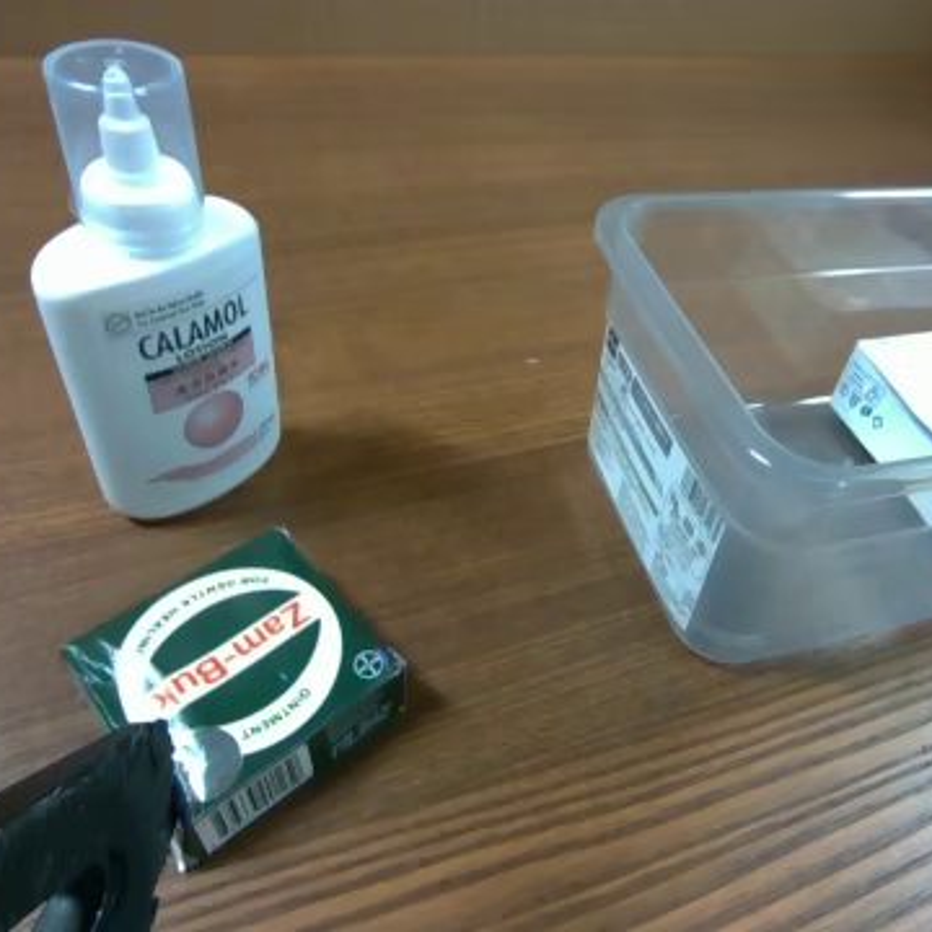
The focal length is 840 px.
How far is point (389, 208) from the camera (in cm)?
43.4
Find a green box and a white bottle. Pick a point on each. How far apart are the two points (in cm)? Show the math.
Green box: at (249, 658), depth ~ 21.5 cm
White bottle: at (151, 296), depth ~ 21.7 cm
Difference across the image ~ 9.7 cm
Depth difference = 21.7 - 21.5 = 0.2 cm
Distance = sqrt(difference across the image**2 + depth difference**2) = sqrt(9.7**2 + 0.2**2) = 9.7 cm
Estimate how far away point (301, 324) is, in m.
0.355
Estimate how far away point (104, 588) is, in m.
0.252
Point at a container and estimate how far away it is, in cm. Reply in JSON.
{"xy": [796, 557], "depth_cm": 22.5}
